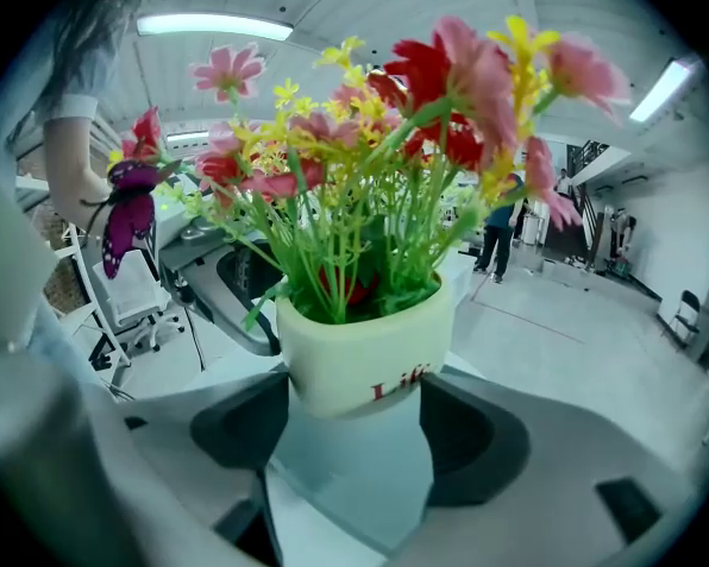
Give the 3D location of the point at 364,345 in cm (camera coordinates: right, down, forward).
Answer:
(0.4, 2.4, 6.7)

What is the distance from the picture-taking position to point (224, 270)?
11.7 cm

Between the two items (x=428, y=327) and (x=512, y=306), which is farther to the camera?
(x=512, y=306)

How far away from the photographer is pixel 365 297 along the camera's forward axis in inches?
3.43

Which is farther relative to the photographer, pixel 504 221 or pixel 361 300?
pixel 504 221

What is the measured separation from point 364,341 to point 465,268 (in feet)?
5.39

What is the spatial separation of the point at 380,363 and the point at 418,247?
54 millimetres

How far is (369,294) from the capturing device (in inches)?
3.41

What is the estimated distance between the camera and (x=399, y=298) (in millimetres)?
83

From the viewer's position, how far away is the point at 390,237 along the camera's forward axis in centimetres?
7.6

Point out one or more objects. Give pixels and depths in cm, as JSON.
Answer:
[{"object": "pot", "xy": [363, 352], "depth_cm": 6.8}]

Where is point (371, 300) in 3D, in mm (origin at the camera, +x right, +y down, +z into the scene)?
(8, 8, 87)

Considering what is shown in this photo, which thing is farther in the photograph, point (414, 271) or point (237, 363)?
point (237, 363)

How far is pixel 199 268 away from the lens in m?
0.11

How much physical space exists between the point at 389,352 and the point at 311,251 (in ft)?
0.18

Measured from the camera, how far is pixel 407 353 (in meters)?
0.07

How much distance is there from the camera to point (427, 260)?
8.2cm

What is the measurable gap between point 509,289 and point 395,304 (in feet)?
8.81
